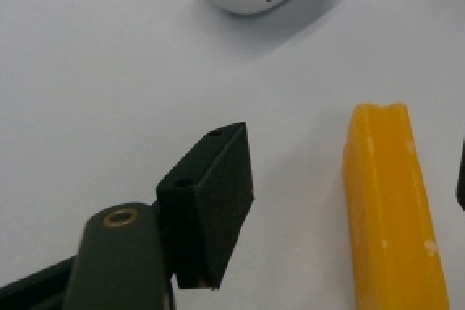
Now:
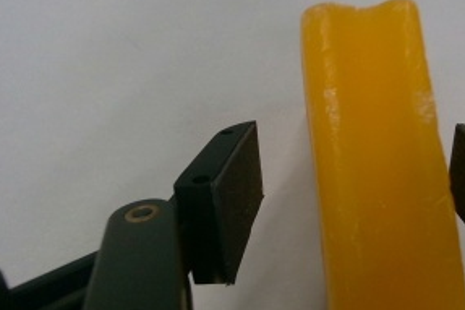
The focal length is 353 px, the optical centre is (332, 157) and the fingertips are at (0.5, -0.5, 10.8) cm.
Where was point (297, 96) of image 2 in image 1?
[337, 160]
